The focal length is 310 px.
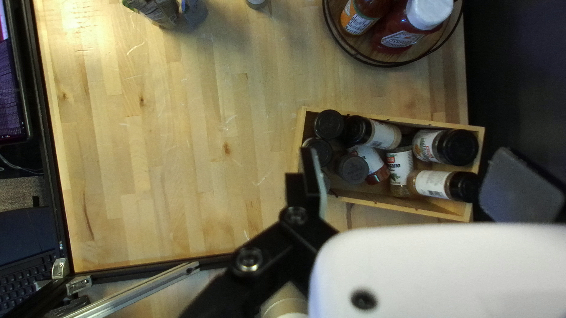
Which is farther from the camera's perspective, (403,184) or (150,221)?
(150,221)

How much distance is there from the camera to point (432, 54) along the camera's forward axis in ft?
1.899

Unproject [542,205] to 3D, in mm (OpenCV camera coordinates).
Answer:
(104, 20, 121)

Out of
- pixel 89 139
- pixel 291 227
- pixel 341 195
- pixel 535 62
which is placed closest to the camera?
pixel 291 227

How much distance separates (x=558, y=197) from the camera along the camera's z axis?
115 mm

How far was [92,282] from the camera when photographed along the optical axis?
562mm

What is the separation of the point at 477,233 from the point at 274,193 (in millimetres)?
502

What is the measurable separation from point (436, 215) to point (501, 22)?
504 millimetres

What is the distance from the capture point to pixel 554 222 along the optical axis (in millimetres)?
102

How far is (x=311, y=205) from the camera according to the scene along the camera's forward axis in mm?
120

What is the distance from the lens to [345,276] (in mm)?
78

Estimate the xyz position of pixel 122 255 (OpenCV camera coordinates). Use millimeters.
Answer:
(-289, 190, 578)

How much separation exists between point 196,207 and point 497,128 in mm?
697

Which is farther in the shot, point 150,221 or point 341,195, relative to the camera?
point 150,221

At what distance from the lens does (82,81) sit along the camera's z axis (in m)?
0.551

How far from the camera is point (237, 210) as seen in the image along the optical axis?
0.583 m

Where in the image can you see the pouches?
(158, 11)

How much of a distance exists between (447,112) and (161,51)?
542 mm
